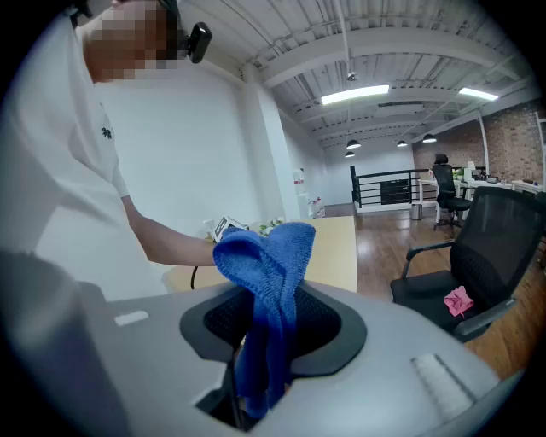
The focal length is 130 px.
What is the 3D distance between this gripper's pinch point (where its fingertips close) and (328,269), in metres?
0.434

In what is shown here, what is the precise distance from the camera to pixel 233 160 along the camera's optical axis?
48.85 inches

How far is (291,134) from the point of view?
2720mm

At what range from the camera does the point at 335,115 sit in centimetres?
327.5

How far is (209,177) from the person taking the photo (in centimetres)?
100.9

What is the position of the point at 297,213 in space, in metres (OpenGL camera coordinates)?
(0.330, 0.028, -1.916)

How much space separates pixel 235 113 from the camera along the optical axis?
4.108 feet

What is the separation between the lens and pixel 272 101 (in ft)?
5.110

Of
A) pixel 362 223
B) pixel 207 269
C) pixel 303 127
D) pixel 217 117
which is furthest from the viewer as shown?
pixel 303 127

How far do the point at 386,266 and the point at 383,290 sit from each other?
393 millimetres

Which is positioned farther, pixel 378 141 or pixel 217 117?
pixel 378 141

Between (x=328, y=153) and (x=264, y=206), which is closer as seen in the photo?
(x=264, y=206)

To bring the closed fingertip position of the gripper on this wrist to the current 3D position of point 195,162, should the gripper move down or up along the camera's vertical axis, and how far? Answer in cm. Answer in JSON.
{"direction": "up", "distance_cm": 48.2}

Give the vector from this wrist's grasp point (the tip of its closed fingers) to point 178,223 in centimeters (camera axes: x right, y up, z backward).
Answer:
(-66.4, 0.0, -66.5)

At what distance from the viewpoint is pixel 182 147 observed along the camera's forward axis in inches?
31.42

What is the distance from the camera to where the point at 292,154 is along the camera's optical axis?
2624 millimetres

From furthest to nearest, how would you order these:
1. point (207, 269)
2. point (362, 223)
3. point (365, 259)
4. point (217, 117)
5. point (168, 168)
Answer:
point (362, 223), point (365, 259), point (217, 117), point (168, 168), point (207, 269)

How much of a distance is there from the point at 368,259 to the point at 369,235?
2.244 feet

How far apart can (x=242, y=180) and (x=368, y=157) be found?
18.638ft

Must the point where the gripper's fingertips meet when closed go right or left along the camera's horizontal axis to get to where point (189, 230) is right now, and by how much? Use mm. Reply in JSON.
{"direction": "left", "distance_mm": 618}

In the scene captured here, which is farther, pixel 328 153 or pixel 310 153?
pixel 328 153

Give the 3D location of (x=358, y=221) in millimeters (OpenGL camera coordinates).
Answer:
(1893, -133, -2631)

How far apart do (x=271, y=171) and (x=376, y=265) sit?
1.687m

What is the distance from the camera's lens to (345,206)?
4145 millimetres

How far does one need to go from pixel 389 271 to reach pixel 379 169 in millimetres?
5240

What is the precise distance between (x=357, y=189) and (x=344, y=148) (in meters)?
2.898

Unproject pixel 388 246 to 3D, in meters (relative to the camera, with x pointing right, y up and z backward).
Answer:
(1.636, -0.443, -1.484)
